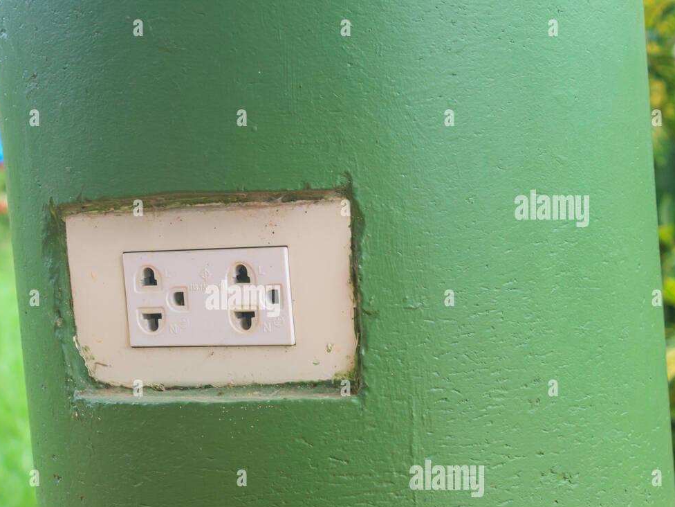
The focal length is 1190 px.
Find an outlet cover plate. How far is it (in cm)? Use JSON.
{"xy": [210, 233], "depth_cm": 49.7}
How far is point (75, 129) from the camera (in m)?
0.503
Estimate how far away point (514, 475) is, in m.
0.500
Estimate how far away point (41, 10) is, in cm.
50.7
